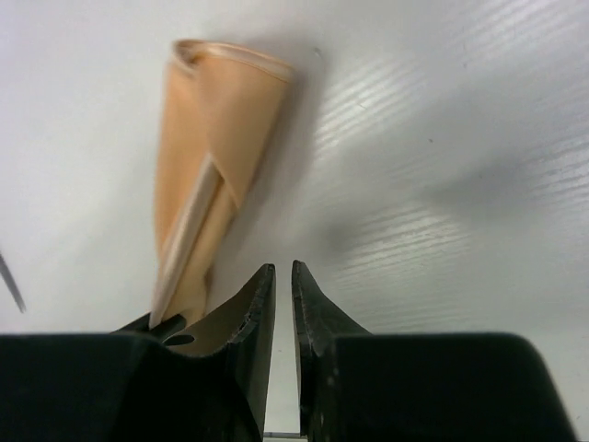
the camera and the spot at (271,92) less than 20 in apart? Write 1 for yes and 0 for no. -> 1
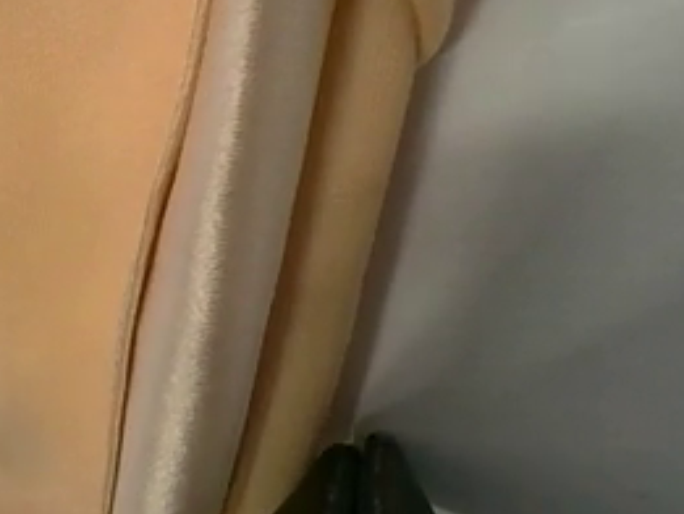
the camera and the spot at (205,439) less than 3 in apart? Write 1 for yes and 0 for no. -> 0
